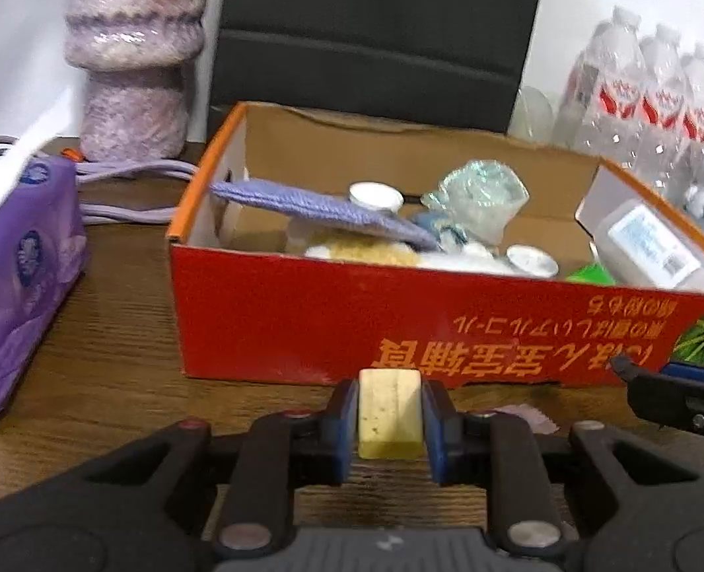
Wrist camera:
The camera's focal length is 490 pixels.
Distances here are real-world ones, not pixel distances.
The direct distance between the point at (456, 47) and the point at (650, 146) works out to twenty-eight centimetres.
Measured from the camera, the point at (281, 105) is thirty-eight centimetres away.
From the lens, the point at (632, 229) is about twenty-six centimetres away.
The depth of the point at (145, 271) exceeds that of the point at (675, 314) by seven centimetres.
